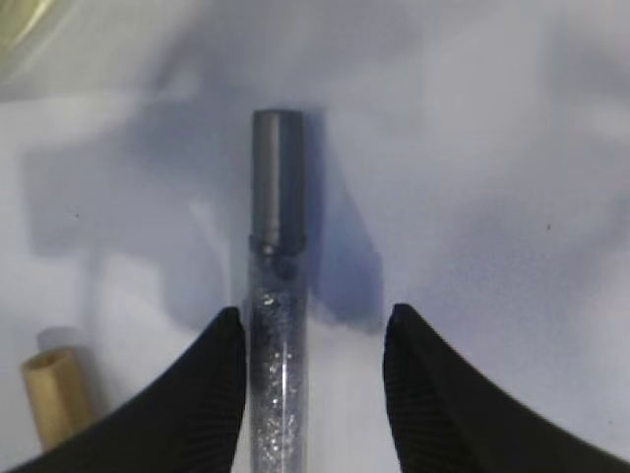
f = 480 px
The distance from the fingertips to the tube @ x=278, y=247 is 0.022 metres.
